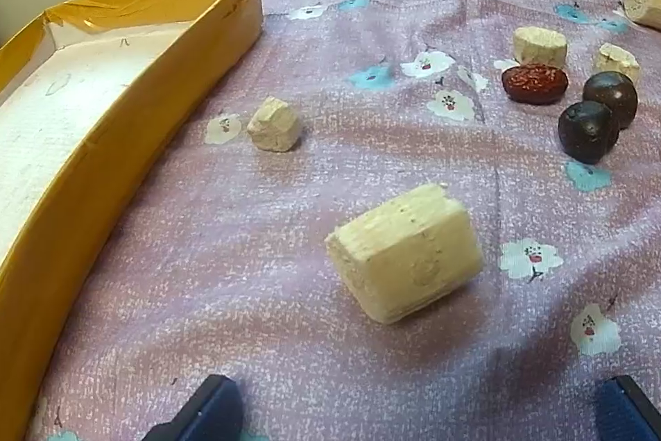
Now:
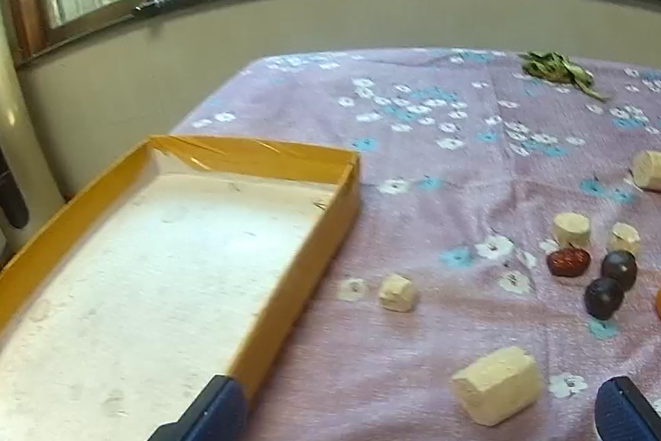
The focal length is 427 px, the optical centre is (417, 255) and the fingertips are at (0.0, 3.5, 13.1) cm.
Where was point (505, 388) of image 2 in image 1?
[406, 254]
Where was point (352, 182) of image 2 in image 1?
[242, 2]
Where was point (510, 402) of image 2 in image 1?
[419, 282]
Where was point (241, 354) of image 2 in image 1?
[34, 219]
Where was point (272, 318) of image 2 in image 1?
[87, 166]
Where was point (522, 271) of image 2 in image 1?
[464, 92]
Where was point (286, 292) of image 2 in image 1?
[113, 131]
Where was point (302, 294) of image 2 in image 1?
[149, 138]
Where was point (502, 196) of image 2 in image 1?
[446, 12]
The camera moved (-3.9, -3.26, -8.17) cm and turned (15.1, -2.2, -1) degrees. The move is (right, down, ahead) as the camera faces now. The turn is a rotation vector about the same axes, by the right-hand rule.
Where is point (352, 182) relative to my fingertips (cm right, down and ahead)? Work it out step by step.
In image 1: (242, 2)
Lens distortion: too large to triangulate
Estimated depth ≈ 30.3 cm
Right of the camera = (x − centre x) × depth / focal length = (352 − 417) × 30.3 / 427 = -4.6 cm
Down from the camera = (y − centre y) × depth / focal length = (182 − 255) × 30.3 / 427 = -5.2 cm
Offset = (right, down, depth) − fingertips = (-4.6, -5.2, 30.3) − (0.0, 3.5, 13.1) = (-4.6, -8.7, 17.2) cm
Between the fingers? no
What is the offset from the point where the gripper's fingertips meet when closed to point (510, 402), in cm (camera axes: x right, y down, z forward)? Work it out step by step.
In image 1: (419, 282)
Lens distortion: too large to triangulate
Estimated depth ≈ 18.6 cm
Right of the camera ≈ 4.3 cm
Down from the camera ≈ 6.8 cm
Offset = (right, down, depth) − fingertips = (4.3, 6.8, 18.6) − (0.0, 3.5, 13.1) = (4.3, 3.3, 5.5) cm
Between the fingers? no
